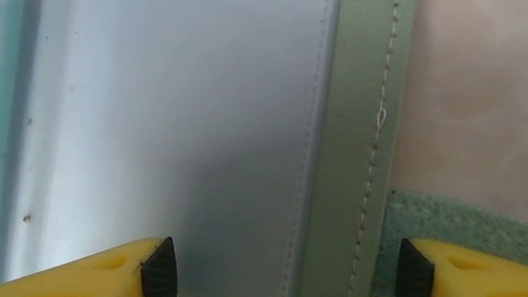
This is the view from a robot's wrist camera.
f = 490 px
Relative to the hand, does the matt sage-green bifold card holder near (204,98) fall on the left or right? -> left
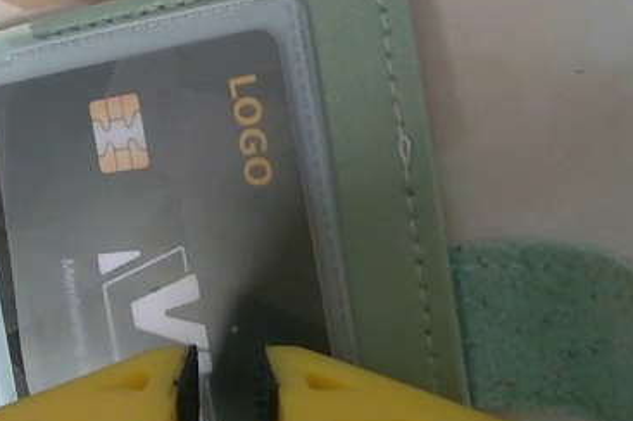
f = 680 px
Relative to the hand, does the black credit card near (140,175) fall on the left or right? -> left
